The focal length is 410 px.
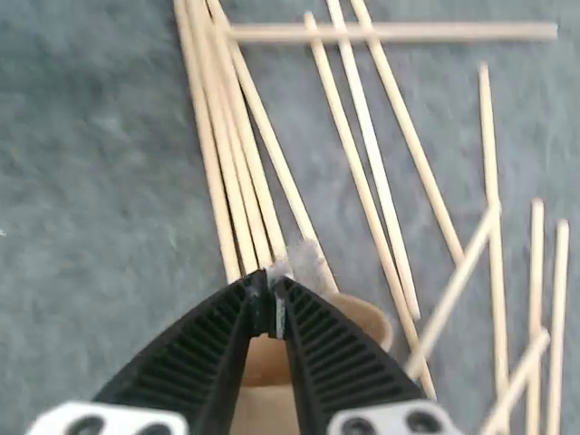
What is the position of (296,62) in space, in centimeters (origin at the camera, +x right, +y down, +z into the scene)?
(-0.1, -7.5, 19.6)

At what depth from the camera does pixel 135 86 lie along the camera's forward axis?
17.3 centimetres

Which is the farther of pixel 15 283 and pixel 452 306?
pixel 452 306

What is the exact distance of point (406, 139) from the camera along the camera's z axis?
213 millimetres

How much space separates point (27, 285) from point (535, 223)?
0.25 meters

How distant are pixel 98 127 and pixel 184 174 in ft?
0.13

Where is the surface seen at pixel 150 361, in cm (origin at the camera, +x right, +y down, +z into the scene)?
(-3.3, 3.2, 9.1)

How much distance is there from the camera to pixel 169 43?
178 millimetres

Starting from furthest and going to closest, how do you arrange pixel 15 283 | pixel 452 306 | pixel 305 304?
pixel 452 306, pixel 15 283, pixel 305 304

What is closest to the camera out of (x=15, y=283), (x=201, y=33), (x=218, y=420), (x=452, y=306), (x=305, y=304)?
(x=218, y=420)

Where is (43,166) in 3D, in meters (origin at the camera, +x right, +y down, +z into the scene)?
(-0.100, -0.020, 0.161)

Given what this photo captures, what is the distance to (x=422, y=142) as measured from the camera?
217mm

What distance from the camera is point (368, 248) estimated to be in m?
0.20

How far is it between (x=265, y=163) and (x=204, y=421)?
0.420 feet

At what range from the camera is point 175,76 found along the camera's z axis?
0.584ft

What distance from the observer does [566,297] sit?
0.759 ft

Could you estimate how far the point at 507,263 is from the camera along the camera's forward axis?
0.23m

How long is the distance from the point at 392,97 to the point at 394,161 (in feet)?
0.11

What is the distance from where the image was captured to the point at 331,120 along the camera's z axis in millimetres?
200

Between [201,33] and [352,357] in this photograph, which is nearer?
[352,357]

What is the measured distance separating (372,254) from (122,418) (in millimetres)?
146

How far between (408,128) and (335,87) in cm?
4.5

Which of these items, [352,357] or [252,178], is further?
[252,178]
